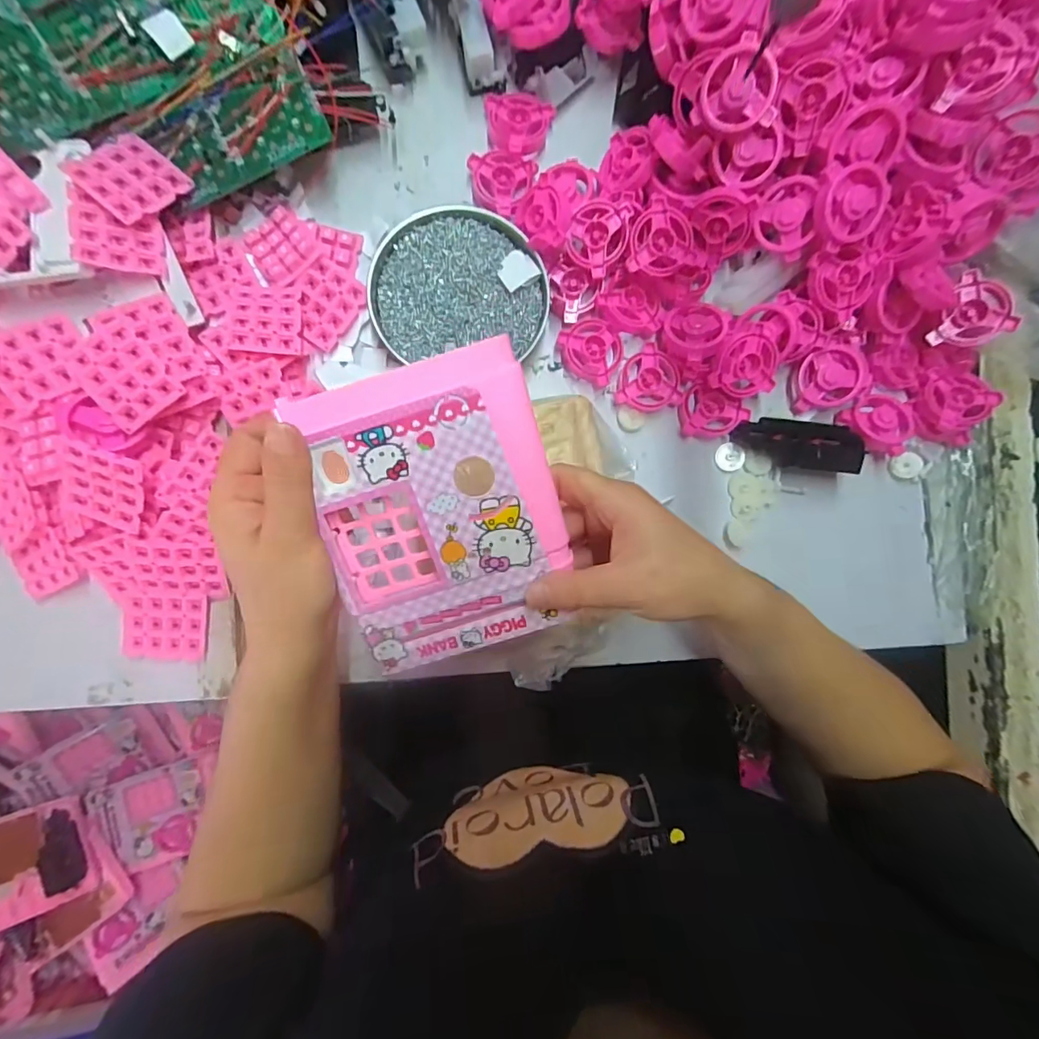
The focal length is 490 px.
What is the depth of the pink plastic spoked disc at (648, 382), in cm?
39.5
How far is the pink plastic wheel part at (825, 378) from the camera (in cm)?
39.5
